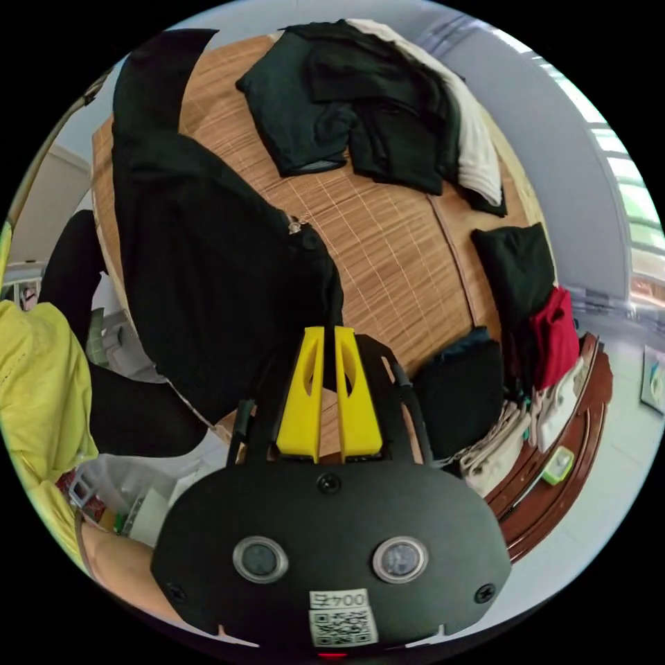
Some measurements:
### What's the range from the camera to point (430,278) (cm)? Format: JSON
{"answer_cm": 41}

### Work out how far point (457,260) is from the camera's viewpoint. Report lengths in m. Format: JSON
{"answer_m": 0.42}

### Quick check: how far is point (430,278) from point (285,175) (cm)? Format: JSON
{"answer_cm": 39}

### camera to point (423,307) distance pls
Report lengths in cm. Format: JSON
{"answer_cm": 42}

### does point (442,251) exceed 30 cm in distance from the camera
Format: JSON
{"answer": true}

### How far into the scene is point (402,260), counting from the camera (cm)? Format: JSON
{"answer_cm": 39}

